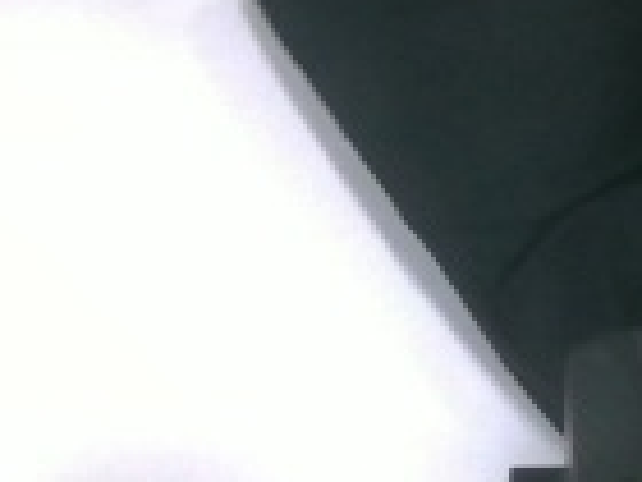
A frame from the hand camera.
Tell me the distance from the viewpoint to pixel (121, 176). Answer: 16.9 centimetres.
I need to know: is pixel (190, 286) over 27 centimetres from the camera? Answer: No.
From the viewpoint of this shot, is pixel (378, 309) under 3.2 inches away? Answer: No.
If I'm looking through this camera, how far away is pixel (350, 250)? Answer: 14.2 centimetres.
